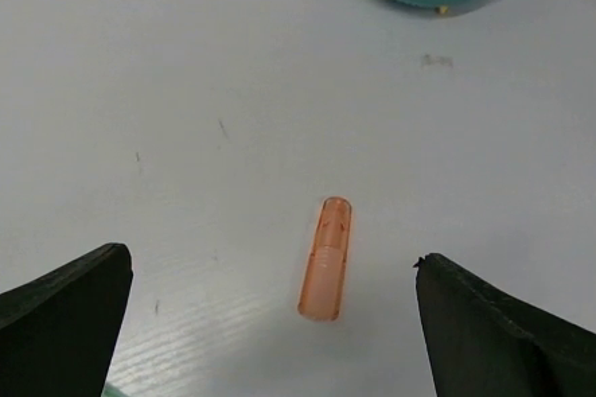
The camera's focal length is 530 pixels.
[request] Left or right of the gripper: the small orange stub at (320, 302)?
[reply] right
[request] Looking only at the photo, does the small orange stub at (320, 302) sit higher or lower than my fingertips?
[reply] lower
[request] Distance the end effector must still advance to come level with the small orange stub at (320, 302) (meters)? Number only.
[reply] 0.087
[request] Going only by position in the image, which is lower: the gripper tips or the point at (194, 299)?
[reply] the point at (194, 299)
